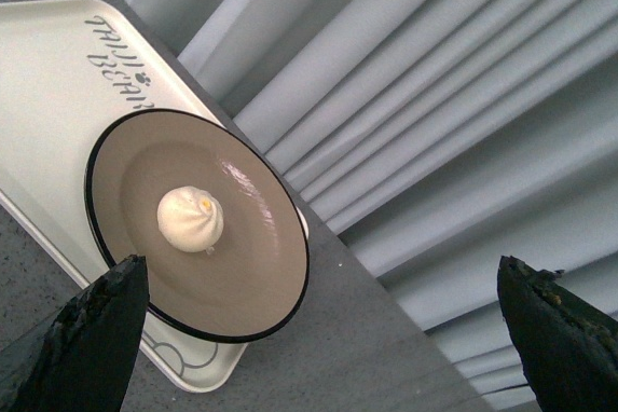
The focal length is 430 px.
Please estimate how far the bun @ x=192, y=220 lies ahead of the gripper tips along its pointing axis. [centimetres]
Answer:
About 18.8cm, forward only.
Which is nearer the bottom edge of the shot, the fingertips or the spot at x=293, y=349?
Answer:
The spot at x=293, y=349 is nearer the bottom of the shot than the fingertips.
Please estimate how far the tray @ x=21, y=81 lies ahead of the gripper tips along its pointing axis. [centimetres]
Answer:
About 27.9cm, forward only.
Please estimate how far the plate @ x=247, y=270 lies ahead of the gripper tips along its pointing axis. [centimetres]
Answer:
About 20.4cm, forward only.
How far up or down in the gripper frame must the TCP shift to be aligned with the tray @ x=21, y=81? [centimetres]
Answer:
The gripper should go 4.6cm down.
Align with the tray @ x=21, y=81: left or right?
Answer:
Confirmed: left.
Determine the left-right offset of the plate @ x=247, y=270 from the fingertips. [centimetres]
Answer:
3.7cm to the left, roughly.
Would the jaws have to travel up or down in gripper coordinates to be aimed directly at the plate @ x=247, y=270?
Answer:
It's down.
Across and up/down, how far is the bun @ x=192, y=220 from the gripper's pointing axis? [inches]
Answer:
It's 3.0in to the left and 4.9in down.
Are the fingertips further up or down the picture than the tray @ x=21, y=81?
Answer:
In the picture, the fingertips appear further down.
